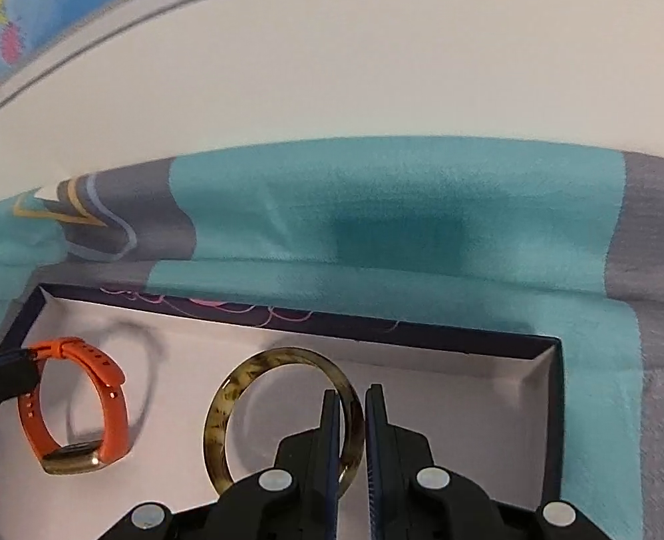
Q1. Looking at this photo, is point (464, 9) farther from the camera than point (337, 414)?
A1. yep

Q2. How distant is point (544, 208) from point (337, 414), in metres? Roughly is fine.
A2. approximately 0.14 metres

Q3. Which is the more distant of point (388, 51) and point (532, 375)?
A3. point (388, 51)

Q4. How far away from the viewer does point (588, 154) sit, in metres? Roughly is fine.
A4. approximately 0.16 metres

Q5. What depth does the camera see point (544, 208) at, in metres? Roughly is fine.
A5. approximately 0.18 metres

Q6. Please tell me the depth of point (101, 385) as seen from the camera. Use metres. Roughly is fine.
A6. approximately 0.15 metres

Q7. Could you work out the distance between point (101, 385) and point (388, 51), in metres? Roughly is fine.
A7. approximately 0.19 metres

